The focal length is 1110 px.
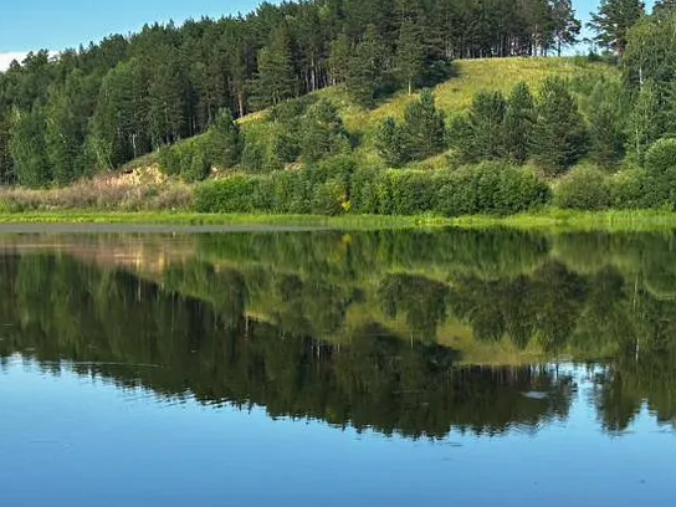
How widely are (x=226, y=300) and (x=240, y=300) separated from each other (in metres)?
0.44

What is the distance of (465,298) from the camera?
3626cm

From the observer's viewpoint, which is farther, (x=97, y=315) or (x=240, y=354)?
(x=97, y=315)

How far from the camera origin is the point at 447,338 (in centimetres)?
2773

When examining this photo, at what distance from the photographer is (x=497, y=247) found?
61.2 meters

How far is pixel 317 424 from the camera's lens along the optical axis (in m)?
18.6

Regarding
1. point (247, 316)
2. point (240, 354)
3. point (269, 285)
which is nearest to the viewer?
point (240, 354)

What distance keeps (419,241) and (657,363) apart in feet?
150

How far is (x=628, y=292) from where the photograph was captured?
3690 cm

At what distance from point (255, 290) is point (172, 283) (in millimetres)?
4350

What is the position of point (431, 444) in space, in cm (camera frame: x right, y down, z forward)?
(145, 295, 1700)

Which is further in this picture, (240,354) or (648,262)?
(648,262)

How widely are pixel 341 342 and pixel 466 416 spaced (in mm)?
8845

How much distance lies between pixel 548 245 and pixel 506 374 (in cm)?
4107

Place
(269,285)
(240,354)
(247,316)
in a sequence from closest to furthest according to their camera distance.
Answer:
(240,354) → (247,316) → (269,285)

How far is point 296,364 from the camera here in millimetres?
24367

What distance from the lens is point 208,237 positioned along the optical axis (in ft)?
254

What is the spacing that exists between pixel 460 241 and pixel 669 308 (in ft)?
117

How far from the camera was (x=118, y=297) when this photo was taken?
37948 mm

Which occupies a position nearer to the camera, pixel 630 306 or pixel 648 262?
pixel 630 306

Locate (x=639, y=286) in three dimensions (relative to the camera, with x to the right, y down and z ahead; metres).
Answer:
(10.64, 1.17, 38.71)

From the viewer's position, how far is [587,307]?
1300 inches

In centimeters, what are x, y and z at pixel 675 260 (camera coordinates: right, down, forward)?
(1530, 32, 4971)
